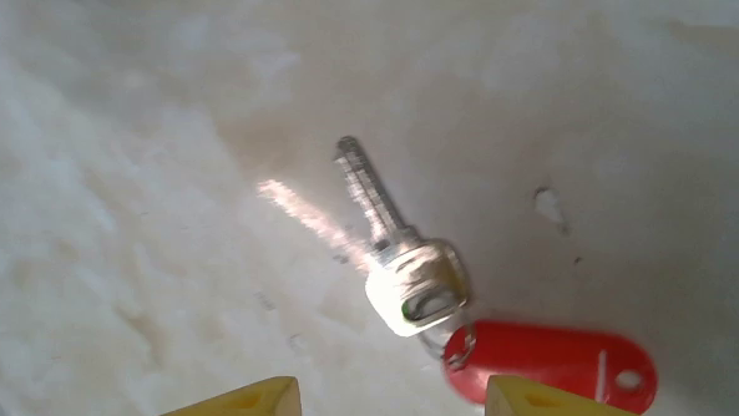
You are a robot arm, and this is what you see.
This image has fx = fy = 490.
Input: After a quarter turn to the left, which edge would the red oval tag near (552, 361) be closer to, the bottom or top?
Output: top
Input: If someone pokes the right side of the silver key near (393, 244) from the camera's perspective, does it slide closer or farther with respect to the red oval tag near (552, 361)?
Output: farther
